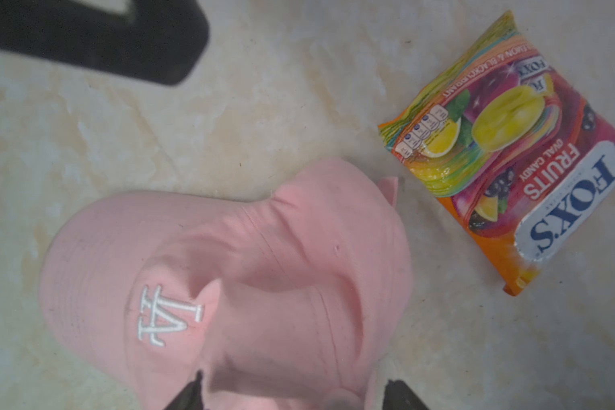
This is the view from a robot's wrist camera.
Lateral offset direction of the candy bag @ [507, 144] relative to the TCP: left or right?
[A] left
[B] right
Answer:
B
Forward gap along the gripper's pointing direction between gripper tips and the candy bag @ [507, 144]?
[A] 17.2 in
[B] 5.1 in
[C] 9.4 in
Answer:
B
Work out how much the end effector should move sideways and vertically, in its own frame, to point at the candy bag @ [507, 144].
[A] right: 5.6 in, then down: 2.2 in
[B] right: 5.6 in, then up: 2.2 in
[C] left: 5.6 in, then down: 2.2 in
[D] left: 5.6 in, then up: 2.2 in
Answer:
B
